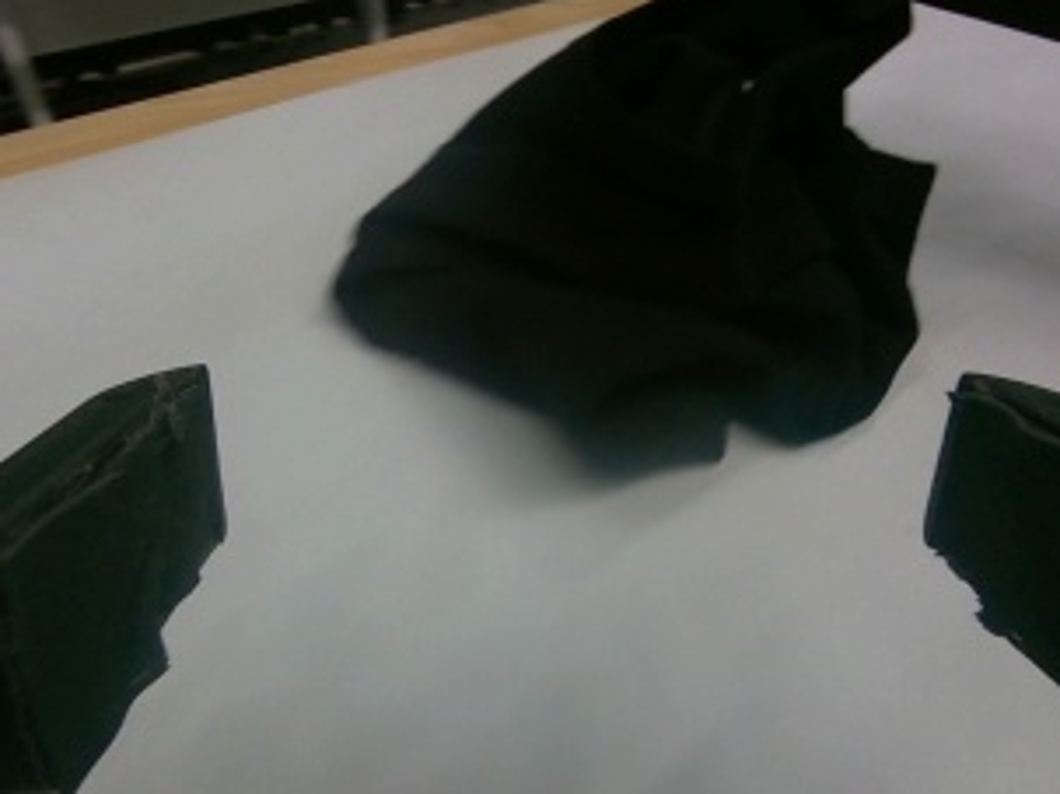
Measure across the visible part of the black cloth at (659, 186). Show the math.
True size ≈ 16.5 cm
Opposite edges: (496, 98), (914, 324)
Apparent size = sqrt((914 - 496)^2 + (324 - 98)^2) = 475 px
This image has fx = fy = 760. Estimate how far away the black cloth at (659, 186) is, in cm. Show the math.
Distance = focal length * true size / apparent size = 760 * 16.5 / 475 = 26.4 cm
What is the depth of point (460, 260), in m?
0.253
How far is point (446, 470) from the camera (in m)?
0.219
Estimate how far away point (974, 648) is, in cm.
18.0
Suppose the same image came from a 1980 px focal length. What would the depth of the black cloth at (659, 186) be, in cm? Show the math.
Distance = focal length * true size / apparent size = 1980 * 16.5 / 475 = 68.8 cm
